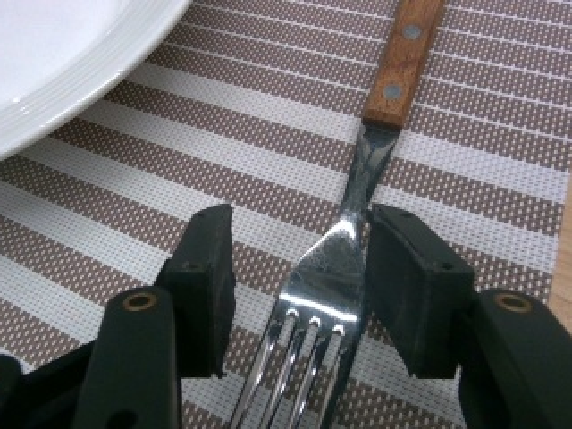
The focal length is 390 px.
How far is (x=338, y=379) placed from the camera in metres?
0.10

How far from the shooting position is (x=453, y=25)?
0.470ft

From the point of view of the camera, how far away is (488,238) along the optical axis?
109 millimetres

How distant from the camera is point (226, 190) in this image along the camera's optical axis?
0.400 ft

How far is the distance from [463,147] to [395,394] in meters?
0.07

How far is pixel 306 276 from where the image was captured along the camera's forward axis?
4.25 inches

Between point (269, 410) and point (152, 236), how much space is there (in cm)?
5.9

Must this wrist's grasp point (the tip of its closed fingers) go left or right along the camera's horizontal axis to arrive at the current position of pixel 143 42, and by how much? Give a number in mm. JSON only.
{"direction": "left", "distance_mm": 43}

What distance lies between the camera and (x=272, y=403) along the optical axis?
9.5 centimetres

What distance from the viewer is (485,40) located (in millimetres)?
139

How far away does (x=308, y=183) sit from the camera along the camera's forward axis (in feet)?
0.40

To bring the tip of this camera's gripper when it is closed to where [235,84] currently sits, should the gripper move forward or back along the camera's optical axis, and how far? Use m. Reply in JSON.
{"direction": "forward", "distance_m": 0.028}

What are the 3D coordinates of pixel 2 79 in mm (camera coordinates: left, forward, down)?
(110, 145, -53)

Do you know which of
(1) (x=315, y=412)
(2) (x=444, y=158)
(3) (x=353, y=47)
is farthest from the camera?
(3) (x=353, y=47)

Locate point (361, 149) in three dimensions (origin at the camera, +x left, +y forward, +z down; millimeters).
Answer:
(-23, 121, -20)

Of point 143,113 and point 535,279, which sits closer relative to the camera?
point 535,279

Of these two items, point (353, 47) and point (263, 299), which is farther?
point (353, 47)

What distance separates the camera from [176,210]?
120 mm

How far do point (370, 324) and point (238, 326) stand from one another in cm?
3.5

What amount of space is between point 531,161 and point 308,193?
0.07 meters

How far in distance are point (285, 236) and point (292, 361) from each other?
0.113 ft

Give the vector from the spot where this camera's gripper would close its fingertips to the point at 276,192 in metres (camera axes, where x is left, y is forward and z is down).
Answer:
(0.007, 0.008, -0.013)

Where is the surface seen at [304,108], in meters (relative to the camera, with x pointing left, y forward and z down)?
(-0.006, 0.133, -0.036)

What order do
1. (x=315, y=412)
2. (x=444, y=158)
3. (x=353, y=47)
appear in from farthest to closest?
(x=353, y=47)
(x=444, y=158)
(x=315, y=412)

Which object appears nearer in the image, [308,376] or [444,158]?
[308,376]

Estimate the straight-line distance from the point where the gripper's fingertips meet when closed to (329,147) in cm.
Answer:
3.2
